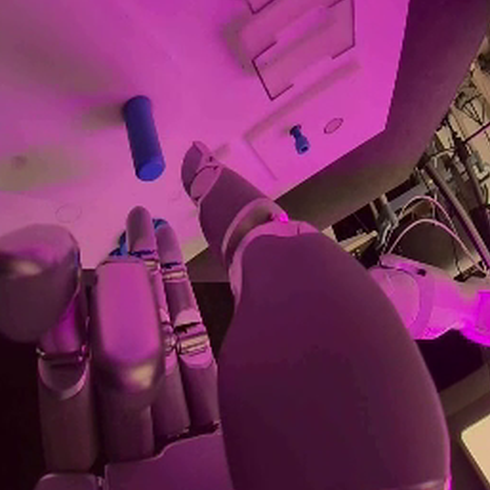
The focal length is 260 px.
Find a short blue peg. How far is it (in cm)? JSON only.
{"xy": [143, 136], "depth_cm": 11.7}
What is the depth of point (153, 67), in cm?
11.8
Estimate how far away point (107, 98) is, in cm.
11.7
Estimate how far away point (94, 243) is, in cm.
23.8
